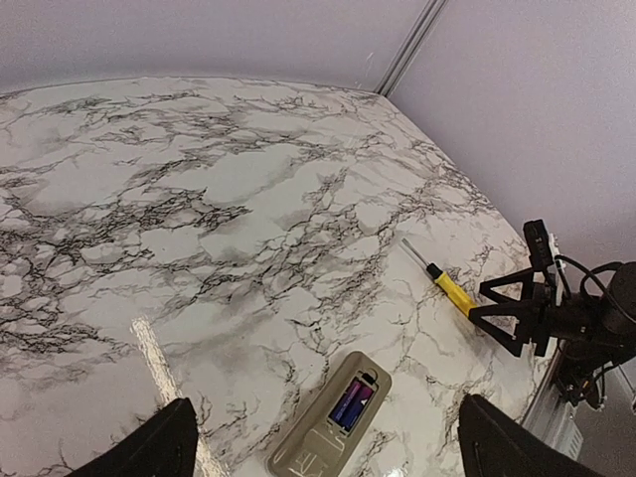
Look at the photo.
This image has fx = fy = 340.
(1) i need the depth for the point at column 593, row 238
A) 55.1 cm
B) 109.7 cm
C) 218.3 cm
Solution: A) 55.1 cm
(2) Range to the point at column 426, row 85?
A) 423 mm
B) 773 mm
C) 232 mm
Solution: B) 773 mm
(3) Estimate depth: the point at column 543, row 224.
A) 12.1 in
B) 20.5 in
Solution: A) 12.1 in
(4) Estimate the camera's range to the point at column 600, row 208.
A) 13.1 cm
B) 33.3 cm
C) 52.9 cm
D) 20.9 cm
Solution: C) 52.9 cm
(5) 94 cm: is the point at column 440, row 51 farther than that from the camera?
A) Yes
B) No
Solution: B) No
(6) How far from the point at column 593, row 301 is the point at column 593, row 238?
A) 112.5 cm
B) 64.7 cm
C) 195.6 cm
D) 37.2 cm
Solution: D) 37.2 cm
